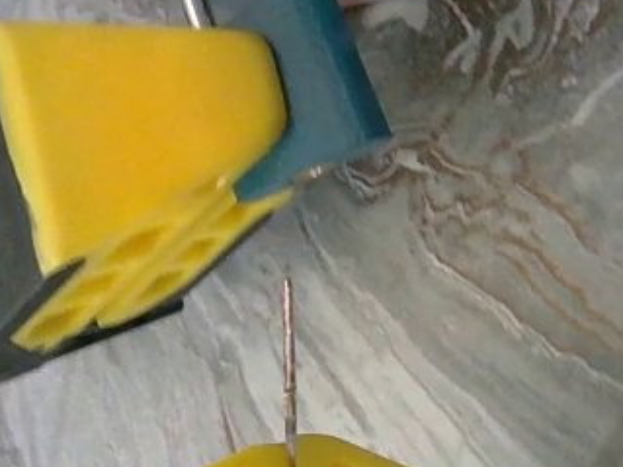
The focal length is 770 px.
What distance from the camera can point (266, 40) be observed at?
94mm

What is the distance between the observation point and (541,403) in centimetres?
11.5

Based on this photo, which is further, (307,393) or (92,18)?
(92,18)

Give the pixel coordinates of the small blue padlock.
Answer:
(311, 86)

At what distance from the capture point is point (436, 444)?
0.13 metres

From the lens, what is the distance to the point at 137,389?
0.24 meters

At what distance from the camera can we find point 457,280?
133mm

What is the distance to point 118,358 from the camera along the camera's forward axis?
26.2 cm

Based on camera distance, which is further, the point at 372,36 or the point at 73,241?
the point at 372,36

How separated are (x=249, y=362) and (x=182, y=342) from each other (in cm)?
4.0

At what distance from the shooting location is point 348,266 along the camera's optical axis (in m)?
0.16

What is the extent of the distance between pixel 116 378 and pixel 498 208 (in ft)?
0.57

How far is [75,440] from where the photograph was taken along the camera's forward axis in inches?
11.33

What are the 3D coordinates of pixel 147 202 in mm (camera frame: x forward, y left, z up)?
(82, 18, 3)

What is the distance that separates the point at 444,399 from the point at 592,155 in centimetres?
4.8

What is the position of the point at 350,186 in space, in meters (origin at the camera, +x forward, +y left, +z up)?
(0.162, -0.008, 0.010)

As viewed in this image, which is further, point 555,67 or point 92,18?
point 92,18

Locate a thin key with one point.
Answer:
(288, 350)

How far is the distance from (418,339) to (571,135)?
0.04 meters
